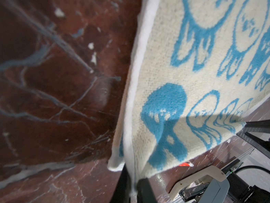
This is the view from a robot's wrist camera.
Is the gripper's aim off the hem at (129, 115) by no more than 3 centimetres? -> no
